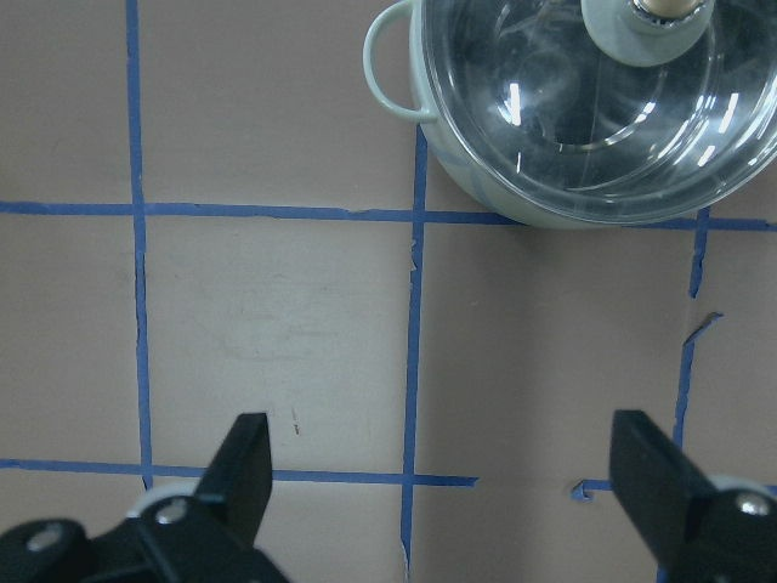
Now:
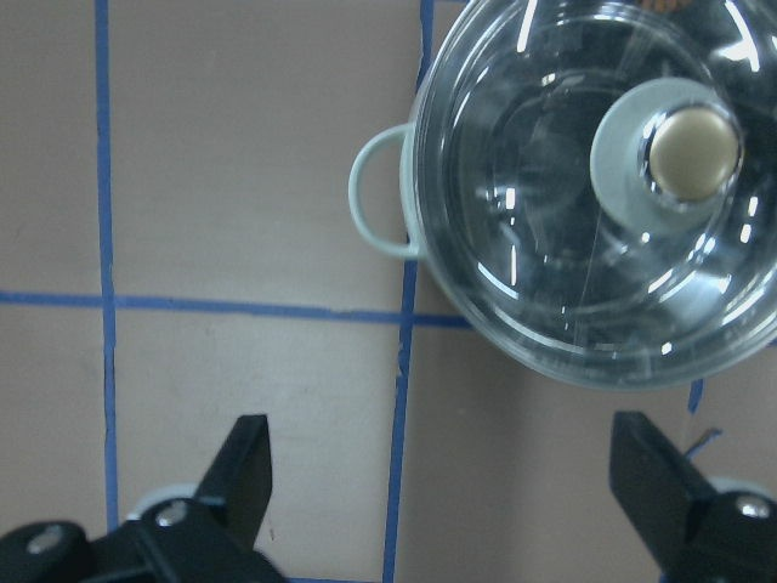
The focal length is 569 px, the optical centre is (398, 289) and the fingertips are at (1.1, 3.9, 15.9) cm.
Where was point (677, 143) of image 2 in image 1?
out of view
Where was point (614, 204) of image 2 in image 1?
[605, 39]
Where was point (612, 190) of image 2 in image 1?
[602, 26]
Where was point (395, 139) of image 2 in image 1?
[405, 8]
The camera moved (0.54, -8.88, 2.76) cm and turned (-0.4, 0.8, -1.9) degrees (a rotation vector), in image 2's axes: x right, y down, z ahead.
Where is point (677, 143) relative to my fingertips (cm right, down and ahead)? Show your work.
In image 1: out of view, so can't triangulate
Depth ≈ 24.1 cm
Right of the camera = (x - centre x) × depth / focal length = (677 - 398) × 24.1 / 569 = 11.8 cm
Down from the camera = (y - centre y) × depth / focal length = (143 - 289) × 24.1 / 569 = -6.2 cm
Offset = (right, down, depth) - fingertips = (11.8, -6.2, 24.1) - (1.1, 3.9, 15.9) = (10.7, -10.1, 8.2) cm
Between the fingers? no
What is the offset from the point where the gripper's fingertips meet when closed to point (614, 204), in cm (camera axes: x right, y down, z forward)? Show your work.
In image 1: (605, 39)
Lens distortion: small
Corrected for the turn = (605, 39) rotated by (0.4, -0.8, 1.9) degrees = (605, 42)
Disparity in y = 42 - 204 = -162 px
Pixels from centre = 42 - 289 = -247 px
Depth = (focal length × move down - pixels from centre × move ahead) / disparity = (569 × (-8.88) - (-247) × 2.76) / (-162) = (-5052.72 - (-681.72)) / (-162) = -4371 / (-162) = 27.0 cm
Right of the camera = (x - centre x) × depth / focal length = (614 - 398) × 27.0 / 569 = 10.2 cm
Down from the camera = (y - centre y) × depth / focal length = (204 - 289) × 27.0 / 569 = -4.0 cm
Offset = (right, down, depth) - fingertips = (10.2, -4.0, 27.0) - (1.1, 3.9, 15.9) = (9.1, -7.9, 11.1) cm
Between the fingers? no
